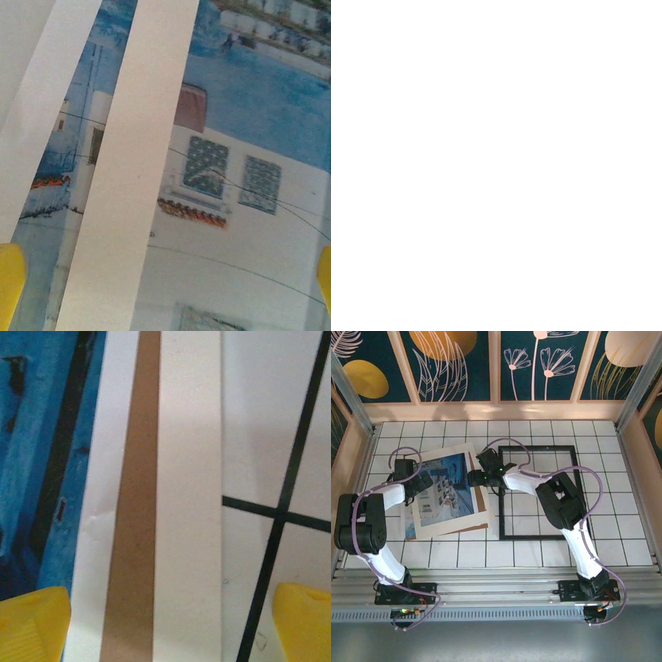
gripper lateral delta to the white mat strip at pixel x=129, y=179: left: 1.6 cm
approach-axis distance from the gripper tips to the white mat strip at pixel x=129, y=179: 2.9 cm
